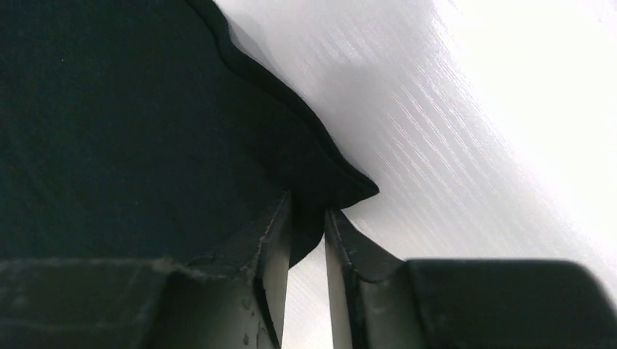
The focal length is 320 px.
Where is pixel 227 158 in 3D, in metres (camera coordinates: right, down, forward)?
(-0.040, -0.008, 0.151)

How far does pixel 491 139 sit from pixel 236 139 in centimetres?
10.8

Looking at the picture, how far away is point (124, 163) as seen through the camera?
0.169 m

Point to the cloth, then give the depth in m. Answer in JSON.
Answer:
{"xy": [131, 116], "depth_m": 0.156}

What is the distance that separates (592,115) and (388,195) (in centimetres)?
7.8

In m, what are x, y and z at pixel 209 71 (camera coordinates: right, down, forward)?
(-0.044, -0.045, 0.136)

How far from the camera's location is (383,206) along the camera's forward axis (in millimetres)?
145

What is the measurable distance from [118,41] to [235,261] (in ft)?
0.405

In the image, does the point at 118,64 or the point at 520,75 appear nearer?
the point at 520,75

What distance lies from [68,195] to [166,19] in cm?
13.1

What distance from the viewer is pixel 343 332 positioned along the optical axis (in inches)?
3.14

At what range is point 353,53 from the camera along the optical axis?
0.122m

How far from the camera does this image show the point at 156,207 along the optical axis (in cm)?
17.5

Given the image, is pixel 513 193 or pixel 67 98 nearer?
pixel 513 193

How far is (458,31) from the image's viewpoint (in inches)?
4.36

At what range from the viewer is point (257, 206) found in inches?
6.26

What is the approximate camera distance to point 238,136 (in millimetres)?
145

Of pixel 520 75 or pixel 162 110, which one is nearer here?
pixel 520 75
